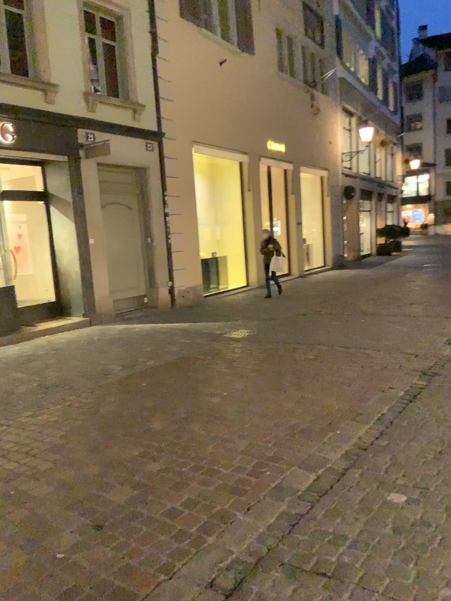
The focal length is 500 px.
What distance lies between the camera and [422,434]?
3316 millimetres

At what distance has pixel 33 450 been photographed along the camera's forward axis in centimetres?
338

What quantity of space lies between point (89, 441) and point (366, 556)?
2.08 meters

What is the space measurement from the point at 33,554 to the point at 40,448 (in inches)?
49.9

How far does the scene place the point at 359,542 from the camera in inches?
85.4

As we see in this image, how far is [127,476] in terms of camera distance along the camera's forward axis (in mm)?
2912

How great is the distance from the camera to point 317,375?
481 centimetres

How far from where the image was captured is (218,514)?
2.47 metres

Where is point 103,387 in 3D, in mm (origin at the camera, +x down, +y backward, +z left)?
(892, -4746, 1156)

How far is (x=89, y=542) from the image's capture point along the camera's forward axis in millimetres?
2287

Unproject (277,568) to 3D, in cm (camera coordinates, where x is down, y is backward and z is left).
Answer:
(113, -205, -22)

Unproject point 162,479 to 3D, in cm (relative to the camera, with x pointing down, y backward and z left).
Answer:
(106, -286, 36)

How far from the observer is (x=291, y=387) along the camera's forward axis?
14.7 ft

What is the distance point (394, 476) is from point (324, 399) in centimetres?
139

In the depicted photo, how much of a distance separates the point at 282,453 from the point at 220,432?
55 cm

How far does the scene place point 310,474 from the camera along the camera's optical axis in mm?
2836
